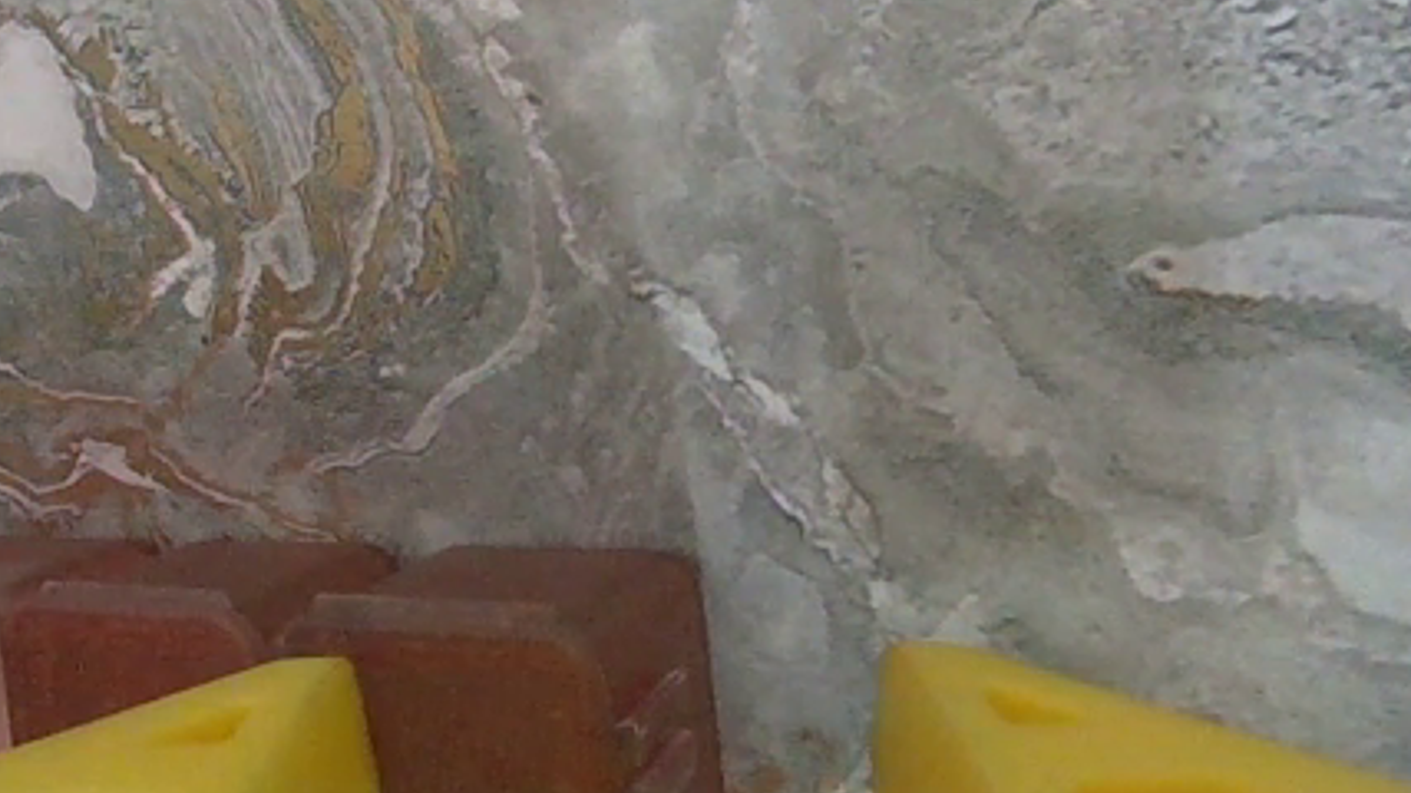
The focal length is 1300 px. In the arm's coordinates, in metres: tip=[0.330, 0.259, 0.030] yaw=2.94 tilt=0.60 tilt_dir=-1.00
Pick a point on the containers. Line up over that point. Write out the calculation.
Containers: at (507, 702)
Going straight down, the gripper lands at: (620, 714)
Gap right in the image ≈ -0.005 m
Gap up in the image ≈ 0.002 m
Image right, in the arm's axes = (cos(yaw), sin(yaw)) = (cos(2.94), sin(2.94)) = (-0.980, 0.200)
Image up, in the arm's axes = (-sin(yaw), cos(yaw)) = (-0.200, -0.980)
Move = gap right × image right + gap up × image up = -0.005 × (-0.980, 0.200) + 0.002 × (-0.200, -0.980) = (0.004, -0.003) m
Goal = tip + move = (0.330, 0.259) + (0.004, -0.003) = (0.334, 0.256) m
Length of the move = √(0.004² + (-0.003)²) = 0.005 m
Lined up to begin with (within 0.02 m)? 0.005 < 0.02, so yes
